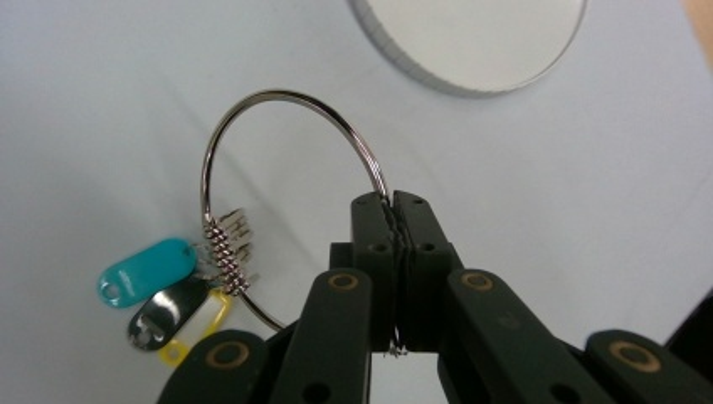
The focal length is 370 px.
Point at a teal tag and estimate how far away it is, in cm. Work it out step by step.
Position in the image: (155, 268)
Edge pixels: (137, 254), (156, 292)
Apparent size = √((156 − 137)² + (292 − 254)²) = 42 px
Actual size ≈ 2.0 cm
Distance = focal length × actual size / apparent size = 370 × 2.0 / 42 = 17.6 cm
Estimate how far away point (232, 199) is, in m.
0.19
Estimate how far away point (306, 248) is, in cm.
20.7
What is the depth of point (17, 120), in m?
0.17
